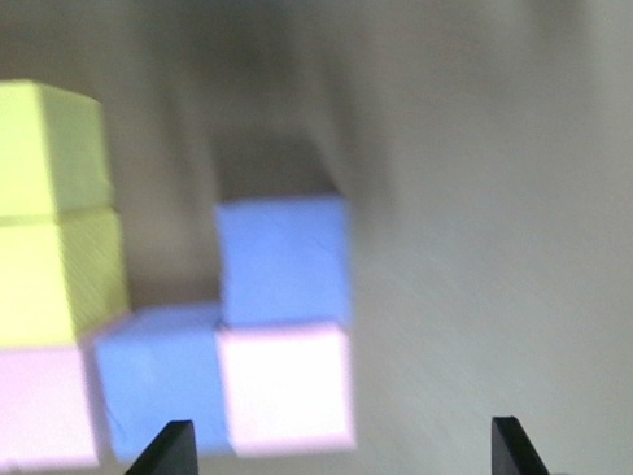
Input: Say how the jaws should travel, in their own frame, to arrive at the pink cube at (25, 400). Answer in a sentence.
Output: Using the gripper's own axes, the move from the fingertips to the pink cube at (25, 400) is 15.5cm left, 2.3cm down and 6.9cm forward.
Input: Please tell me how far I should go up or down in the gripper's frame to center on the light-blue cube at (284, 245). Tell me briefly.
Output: Around 4.9cm up, I think.
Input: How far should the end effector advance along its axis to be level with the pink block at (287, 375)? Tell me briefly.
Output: About 7.3cm, forward only.
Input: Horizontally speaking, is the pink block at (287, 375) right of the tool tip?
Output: No.
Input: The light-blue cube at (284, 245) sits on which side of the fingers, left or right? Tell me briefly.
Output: Left!
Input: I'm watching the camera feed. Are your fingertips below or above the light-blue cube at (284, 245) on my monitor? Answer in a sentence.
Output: In the image, the fingertips are below the light-blue cube at (284, 245).
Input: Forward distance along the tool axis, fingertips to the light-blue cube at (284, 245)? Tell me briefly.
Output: About 7.7cm.
